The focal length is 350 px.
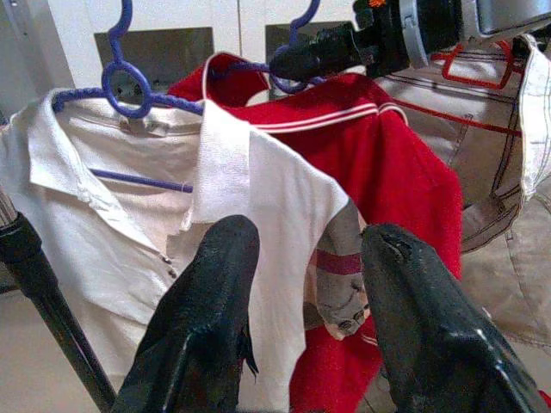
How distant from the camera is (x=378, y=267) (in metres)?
0.087

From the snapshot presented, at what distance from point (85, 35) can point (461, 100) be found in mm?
659

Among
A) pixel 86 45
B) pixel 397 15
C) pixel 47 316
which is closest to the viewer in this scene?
pixel 397 15

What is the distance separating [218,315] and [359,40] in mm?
264

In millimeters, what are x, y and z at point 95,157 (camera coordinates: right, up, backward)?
(-159, 42, -301)

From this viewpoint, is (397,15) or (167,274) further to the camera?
(167,274)

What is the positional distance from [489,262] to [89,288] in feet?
1.739

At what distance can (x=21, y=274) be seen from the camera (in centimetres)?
29.9

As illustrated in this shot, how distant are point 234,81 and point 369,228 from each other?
0.967ft

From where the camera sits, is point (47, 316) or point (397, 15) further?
point (47, 316)

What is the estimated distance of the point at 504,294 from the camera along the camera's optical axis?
1.731 feet

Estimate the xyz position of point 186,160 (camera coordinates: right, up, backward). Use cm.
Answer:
(-7.6, 3.7, -28.6)

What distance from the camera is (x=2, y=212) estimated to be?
0.849ft

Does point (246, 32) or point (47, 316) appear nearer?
point (47, 316)

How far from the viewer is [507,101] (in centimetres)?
45.1

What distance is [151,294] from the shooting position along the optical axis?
14.44 inches

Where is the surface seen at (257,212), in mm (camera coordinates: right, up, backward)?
(-17, -5, -272)

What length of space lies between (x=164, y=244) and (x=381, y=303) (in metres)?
0.272

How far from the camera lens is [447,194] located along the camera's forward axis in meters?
0.288

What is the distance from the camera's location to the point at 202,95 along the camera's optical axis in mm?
327

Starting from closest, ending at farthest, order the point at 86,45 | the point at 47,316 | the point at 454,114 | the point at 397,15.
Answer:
the point at 397,15, the point at 47,316, the point at 454,114, the point at 86,45

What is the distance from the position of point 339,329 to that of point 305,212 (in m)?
0.128

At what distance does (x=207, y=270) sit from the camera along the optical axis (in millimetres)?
74
